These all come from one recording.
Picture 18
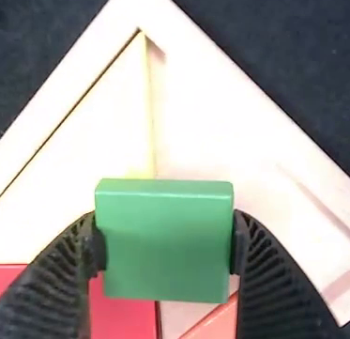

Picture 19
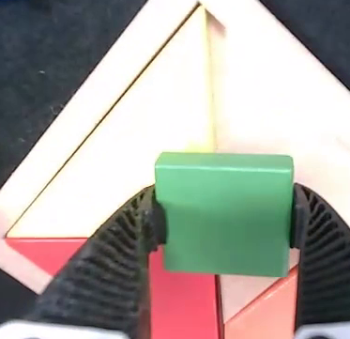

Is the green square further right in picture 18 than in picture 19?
no
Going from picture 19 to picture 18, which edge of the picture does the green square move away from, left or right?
right
